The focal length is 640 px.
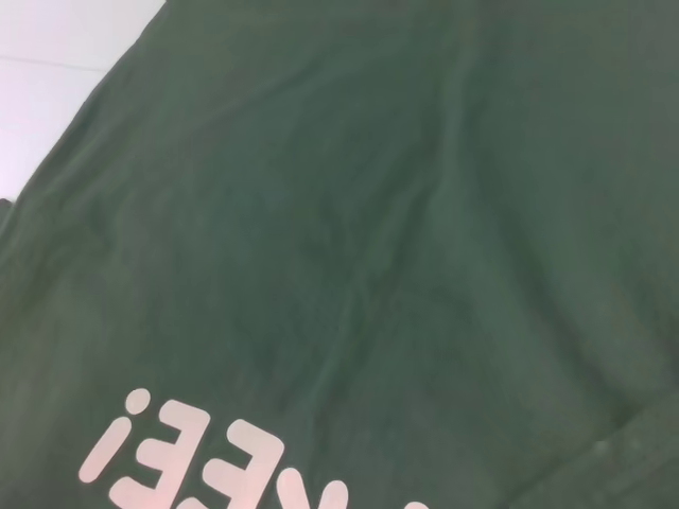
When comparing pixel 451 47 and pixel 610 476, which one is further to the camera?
pixel 451 47

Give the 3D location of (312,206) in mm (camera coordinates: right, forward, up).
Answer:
(-19, 367, 29)

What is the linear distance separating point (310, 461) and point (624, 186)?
198 millimetres

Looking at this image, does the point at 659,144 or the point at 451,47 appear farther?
the point at 451,47

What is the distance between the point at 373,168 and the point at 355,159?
0.046ft

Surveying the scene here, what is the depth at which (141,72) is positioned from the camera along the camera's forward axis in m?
0.486

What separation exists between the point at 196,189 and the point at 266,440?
0.173 metres

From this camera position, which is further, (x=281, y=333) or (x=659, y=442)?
(x=281, y=333)

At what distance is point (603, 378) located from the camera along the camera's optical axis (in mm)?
269

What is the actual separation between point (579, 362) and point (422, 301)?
0.076 meters

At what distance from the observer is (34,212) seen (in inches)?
17.12

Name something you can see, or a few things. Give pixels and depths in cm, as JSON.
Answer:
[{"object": "lettering", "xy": [212, 467], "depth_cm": 30.0}]

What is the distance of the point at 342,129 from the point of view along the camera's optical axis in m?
0.392

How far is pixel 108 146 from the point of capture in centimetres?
44.9

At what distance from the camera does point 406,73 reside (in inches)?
15.82

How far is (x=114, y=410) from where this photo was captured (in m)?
0.328

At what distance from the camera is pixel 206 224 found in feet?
1.258

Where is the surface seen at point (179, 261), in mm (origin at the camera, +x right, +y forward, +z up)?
(-96, 373, -3)
